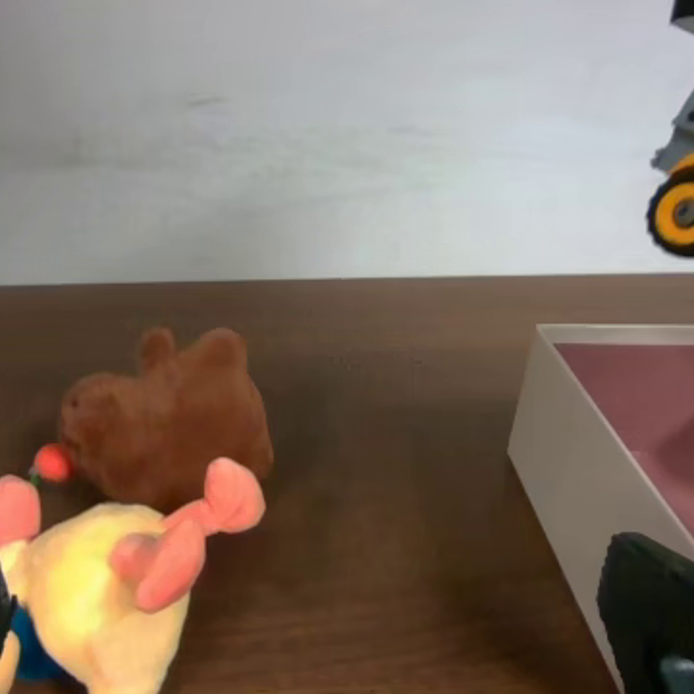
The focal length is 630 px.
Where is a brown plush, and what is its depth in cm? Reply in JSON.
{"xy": [160, 421], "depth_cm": 32.3}
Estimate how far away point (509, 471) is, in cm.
38.1
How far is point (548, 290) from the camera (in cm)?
62.3
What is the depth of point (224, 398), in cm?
32.6
